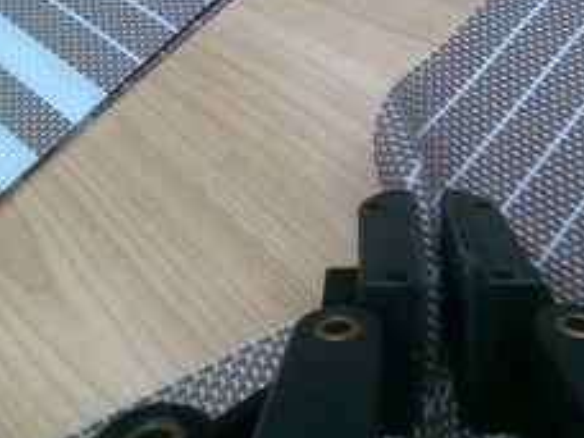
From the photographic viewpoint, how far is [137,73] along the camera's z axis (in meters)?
0.154

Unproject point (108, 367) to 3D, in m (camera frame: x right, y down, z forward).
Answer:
(-0.037, 0.031, 0.124)

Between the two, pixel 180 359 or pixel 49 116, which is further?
pixel 49 116

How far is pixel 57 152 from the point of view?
15.0 cm

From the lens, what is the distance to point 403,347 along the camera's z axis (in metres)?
0.073

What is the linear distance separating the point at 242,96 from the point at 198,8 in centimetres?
3.2

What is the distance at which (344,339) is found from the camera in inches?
2.54

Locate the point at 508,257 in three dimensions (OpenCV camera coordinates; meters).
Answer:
(0.030, 0.005, 0.074)

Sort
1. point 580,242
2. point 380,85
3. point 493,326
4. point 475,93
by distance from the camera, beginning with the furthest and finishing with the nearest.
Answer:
point 380,85 > point 475,93 > point 580,242 > point 493,326

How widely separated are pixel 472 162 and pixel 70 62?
0.112 meters

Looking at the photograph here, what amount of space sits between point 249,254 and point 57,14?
9.5cm

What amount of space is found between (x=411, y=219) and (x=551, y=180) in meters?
0.031

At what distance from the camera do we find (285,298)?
12.1 cm

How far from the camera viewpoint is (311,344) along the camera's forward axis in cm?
6.4

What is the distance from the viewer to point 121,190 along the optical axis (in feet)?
0.462

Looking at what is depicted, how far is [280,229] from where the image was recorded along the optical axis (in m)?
0.128

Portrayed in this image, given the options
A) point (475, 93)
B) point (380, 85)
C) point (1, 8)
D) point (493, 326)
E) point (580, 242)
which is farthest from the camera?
point (1, 8)

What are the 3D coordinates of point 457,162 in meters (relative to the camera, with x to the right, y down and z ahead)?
(0.032, -0.011, 0.106)

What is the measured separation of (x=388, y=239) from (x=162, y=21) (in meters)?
0.106

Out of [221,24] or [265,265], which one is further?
[221,24]

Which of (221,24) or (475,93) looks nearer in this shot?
(475,93)

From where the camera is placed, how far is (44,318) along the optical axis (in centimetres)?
13.2

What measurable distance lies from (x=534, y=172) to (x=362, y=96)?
5.1cm
